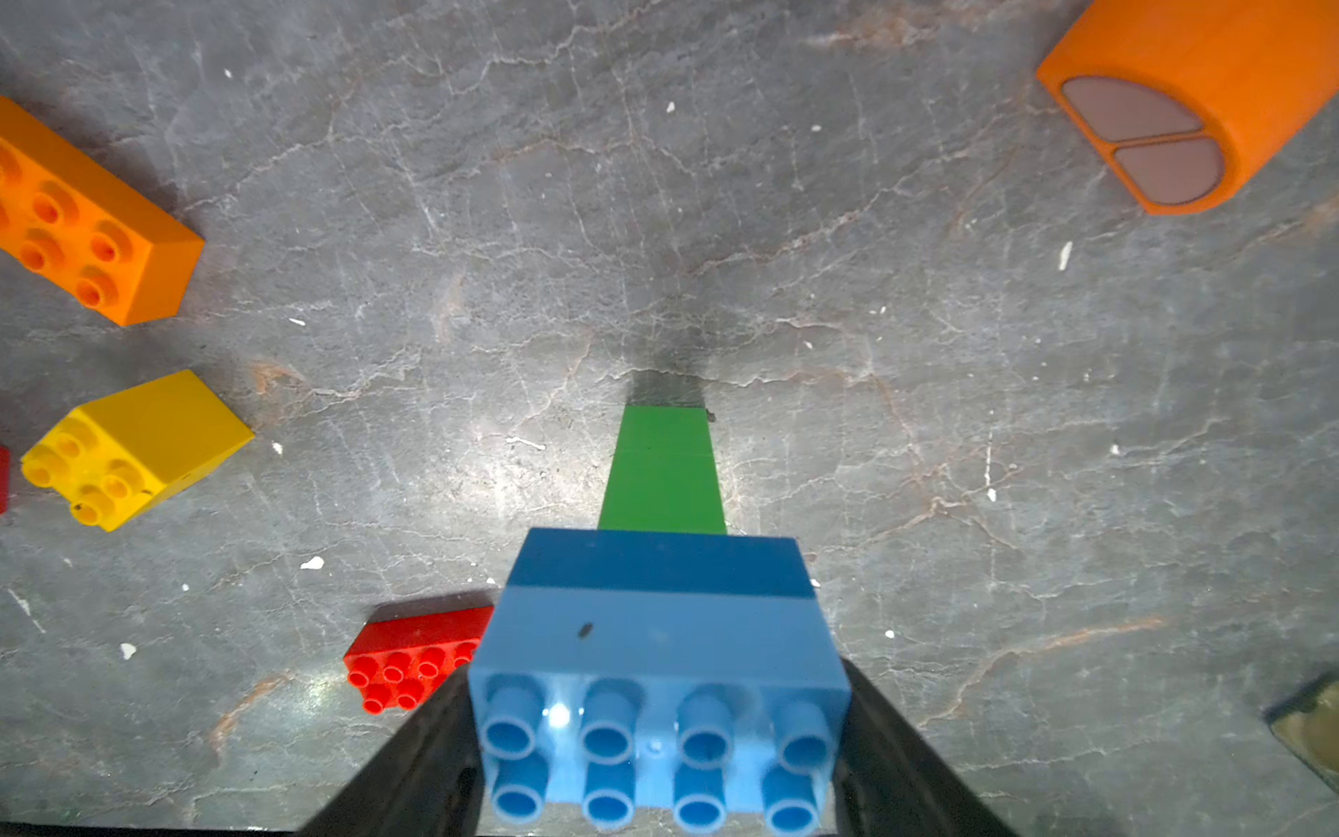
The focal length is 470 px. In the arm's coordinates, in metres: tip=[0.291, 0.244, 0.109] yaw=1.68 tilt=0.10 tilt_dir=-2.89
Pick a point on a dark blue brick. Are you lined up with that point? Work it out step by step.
Dark blue brick: at (659, 561)
Spot straight below the gripper: (659, 685)
Gap right in the image ≈ -0.001 m
Gap up in the image ≈ 0.019 m
Image right, in the arm's axes = (cos(yaw), sin(yaw)) = (cos(1.68), sin(1.68)) = (-0.109, 0.994)
Image up, in the arm's axes = (-sin(yaw), cos(yaw)) = (-0.994, -0.109)
Move = gap right × image right + gap up × image up = -0.001 × (-0.109, 0.994) + 0.019 × (-0.994, -0.109) = (-0.019, -0.003) m
Goal = tip + move = (0.291, 0.244) + (-0.019, -0.003) = (0.272, 0.241) m
Length of the move = √((-0.019)² + (-0.003)²) = 0.019 m
Lined up (within 0.02 m)? 0.019 < 0.02, so yes
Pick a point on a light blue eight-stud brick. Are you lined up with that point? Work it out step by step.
Light blue eight-stud brick: at (651, 733)
Spot straight below the gripper: (659, 685)
Gap right in the image ≈ -0.001 m
Gap up in the image ≈ 0.006 m, after correcting for the viewing angle (in raw pixels, the point is below the landing spot)
Image right, in the arm's axes = (cos(yaw), sin(yaw)) = (cos(1.68), sin(1.68)) = (-0.109, 0.994)
Image up, in the arm's axes = (-sin(yaw), cos(yaw)) = (-0.994, -0.109)
Move = gap right × image right + gap up × image up = -0.001 × (-0.109, 0.994) + 0.006 × (-0.994, -0.109) = (-0.006, -0.002) m
Goal = tip + move = (0.291, 0.244) + (-0.006, -0.002) = (0.285, 0.242) m
Length of the move = √((-0.006)² + (-0.002)²) = 0.006 m
Lined up (within 0.02 m)? 0.006 < 0.02, so yes
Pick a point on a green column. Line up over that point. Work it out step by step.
Green column: at (664, 472)
Spot straight below the gripper: (659, 685)
Gap right in the image ≈ 0.000 m
Gap up in the image ≈ 0.017 m
Image right, in the arm's axes = (cos(yaw), sin(yaw)) = (cos(1.68), sin(1.68)) = (-0.109, 0.994)
Image up, in the arm's axes = (-sin(yaw), cos(yaw)) = (-0.994, -0.109)
Move = gap right × image right + gap up × image up = 0.000 × (-0.109, 0.994) + 0.017 × (-0.994, -0.109) = (-0.017, -0.002) m
Goal = tip + move = (0.291, 0.244) + (-0.017, -0.002) = (0.274, 0.242) m
Length of the move = √((-0.017)² + (-0.002)²) = 0.017 m
Lined up before the move (within 0.02 m)? 0.017 < 0.02, so yes
